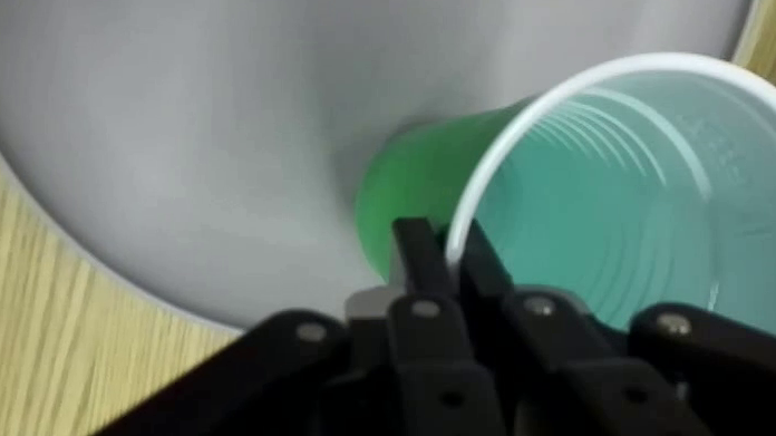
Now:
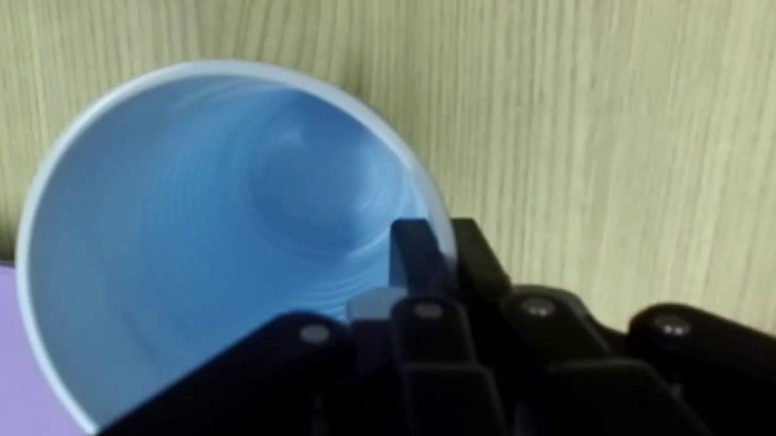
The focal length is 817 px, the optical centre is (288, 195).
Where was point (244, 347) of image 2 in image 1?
on the gripper
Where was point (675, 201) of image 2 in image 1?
out of view
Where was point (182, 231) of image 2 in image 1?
out of view
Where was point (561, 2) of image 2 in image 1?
out of view
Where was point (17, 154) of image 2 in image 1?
out of view
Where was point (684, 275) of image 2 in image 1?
out of view
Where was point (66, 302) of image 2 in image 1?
out of view
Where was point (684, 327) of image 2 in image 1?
on the gripper
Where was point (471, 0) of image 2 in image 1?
out of view
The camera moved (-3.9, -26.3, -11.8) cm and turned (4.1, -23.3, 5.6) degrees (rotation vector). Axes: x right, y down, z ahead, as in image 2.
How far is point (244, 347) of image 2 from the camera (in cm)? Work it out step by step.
Match in image 1: it moves with the camera, so can't triangulate
Estimated depth ≈ 11.8 cm
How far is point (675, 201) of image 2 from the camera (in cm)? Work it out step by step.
Match in image 1: out of view, so can't triangulate
Estimated depth ≈ 30.4 cm
